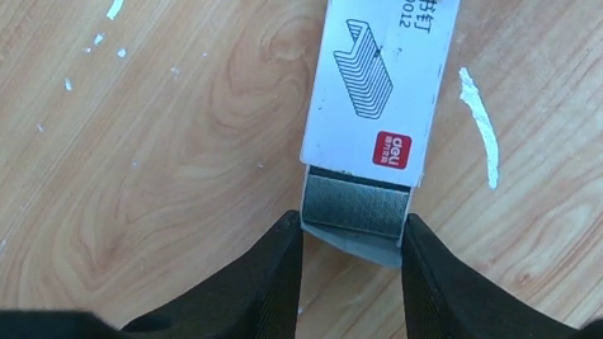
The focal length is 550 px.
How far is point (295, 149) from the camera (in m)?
0.153
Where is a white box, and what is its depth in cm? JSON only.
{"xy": [384, 61], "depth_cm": 13.0}
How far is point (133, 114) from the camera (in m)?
0.154
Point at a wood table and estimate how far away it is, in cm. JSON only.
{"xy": [34, 99], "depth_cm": 15.5}
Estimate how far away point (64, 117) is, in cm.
15.5
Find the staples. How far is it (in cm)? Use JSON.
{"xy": [354, 205], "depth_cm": 13.9}
